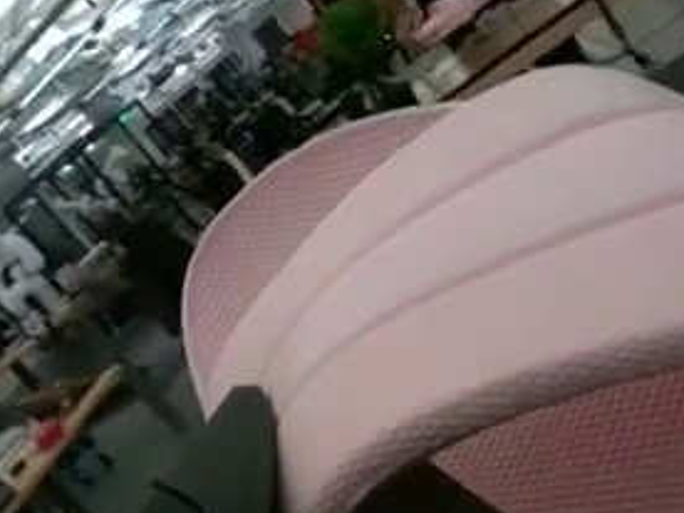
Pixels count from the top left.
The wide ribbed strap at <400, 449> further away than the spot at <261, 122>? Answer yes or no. No
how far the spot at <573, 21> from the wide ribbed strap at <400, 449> About 2.36 m
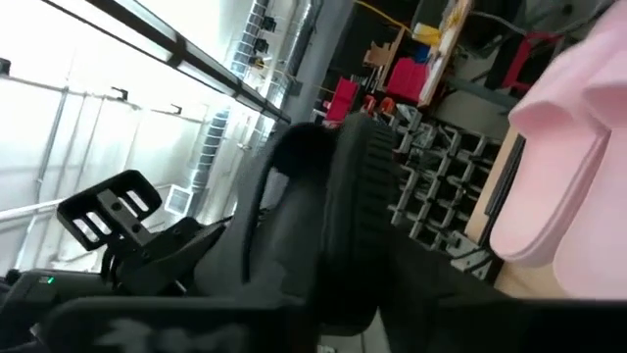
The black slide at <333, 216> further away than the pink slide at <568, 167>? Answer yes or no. No
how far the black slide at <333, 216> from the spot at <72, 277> About 0.27 m
